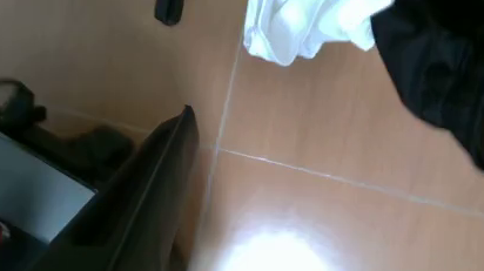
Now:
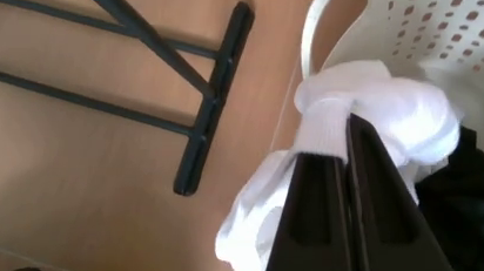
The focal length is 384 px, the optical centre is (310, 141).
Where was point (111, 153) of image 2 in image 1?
out of view
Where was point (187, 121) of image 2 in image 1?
out of view
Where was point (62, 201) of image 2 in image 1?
[40, 37]
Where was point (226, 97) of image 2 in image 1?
out of view
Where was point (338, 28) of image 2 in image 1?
out of view
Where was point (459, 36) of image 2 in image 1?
out of view
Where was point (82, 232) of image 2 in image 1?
[67, 69]
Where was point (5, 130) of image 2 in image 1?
out of view
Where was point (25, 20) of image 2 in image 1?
out of view
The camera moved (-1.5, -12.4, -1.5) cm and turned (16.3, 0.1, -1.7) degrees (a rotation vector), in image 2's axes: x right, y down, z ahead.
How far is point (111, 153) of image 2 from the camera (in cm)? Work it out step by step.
In image 1: out of view, so can't triangulate
Depth ≈ 76.9 cm
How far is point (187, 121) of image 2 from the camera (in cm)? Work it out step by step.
In image 1: out of view, so can't triangulate
Depth ≈ 77.3 cm
